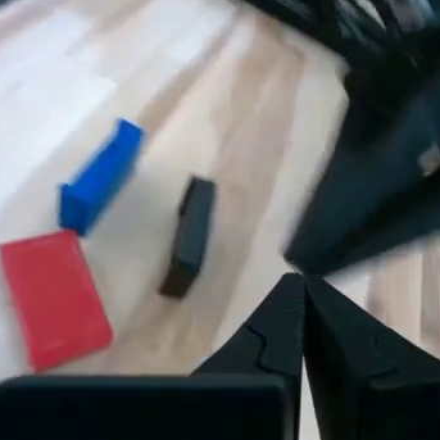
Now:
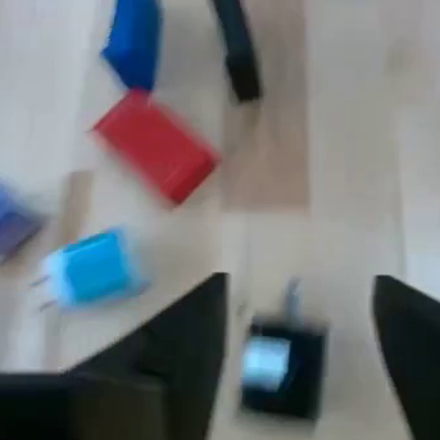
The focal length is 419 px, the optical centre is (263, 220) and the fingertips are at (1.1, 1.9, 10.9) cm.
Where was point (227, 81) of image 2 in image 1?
[162, 268]
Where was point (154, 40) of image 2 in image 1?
[111, 195]
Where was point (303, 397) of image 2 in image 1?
out of view
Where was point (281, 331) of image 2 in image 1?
out of view
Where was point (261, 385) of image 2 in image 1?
out of view
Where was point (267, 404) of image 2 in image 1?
out of view
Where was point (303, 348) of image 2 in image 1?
out of view
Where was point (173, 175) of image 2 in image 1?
[53, 346]
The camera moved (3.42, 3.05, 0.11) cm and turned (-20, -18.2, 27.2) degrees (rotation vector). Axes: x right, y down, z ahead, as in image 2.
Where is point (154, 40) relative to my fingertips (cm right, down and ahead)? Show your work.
In image 1: (111, 195)
Lens distortion: small
With the camera's turn undone = (111, 195) rotated by (20, 18.2, -27.2) degrees = (213, 94)
Parallax in x = 213 − 154 = 59 px
Pixels from centre = 213 − 263 = -50 px
Depth = (focal length × move right − pixels from centre × move ahead) / parallax = (419 × 3.42 − (-50) × 0.11) / 59 = (1432.98 − (-5.5)) / 59 = 1438.48 / 59 = 24.4 cm
Right of the camera = (x − centre x) × depth / focal length = (154 − 263) × 24.4 / 419 = -6.3 cm
Down from the camera = (y − centre y) × depth / focal length = (40 − 220) × 24.4 / 419 = -10.5 cm
Offset = (right, down, depth) − fingertips = (-6.3, -10.5, 24.4) − (1.1, 1.9, 10.9) = (-7.4, -12.4, 13.5) cm
Would closing now pinch that exact spot? no
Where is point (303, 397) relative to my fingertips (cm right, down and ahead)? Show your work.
In image 1: out of view, so can't triangulate
Depth by eye ≈ 15.5 cm
Right of the camera = (x − centre x) × depth / focal length = (303 − 263) × 15.5 / 419 = 1.5 cm
Down from the camera = (y − centre y) × depth / focal length = (397 − 220) × 15.5 / 419 = 6.5 cm
Offset = (right, down, depth) − fingertips = (1.5, 6.5, 15.5) − (1.1, 1.9, 10.9) = (0.4, 4.6, 4.6) cm
Would closing now pinch that exact spot? no
